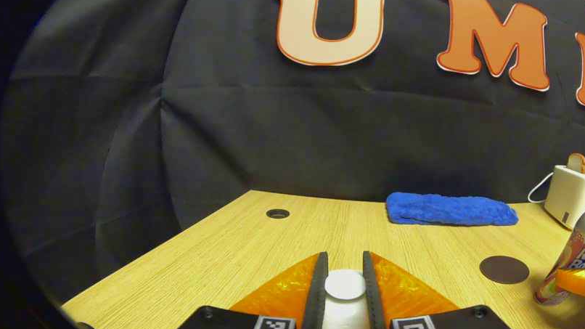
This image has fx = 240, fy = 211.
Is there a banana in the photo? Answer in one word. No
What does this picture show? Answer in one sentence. A gripper with orange fingers holds a white object over a light wooden table with a blue cloth and a white appliance on it, in front of a black fabric backdrop with large orange letters.
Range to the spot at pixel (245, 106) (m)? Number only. 0.695
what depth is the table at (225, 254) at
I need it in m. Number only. 0.378
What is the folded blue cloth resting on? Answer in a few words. A light wooden table
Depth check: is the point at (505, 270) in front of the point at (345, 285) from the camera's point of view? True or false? False.
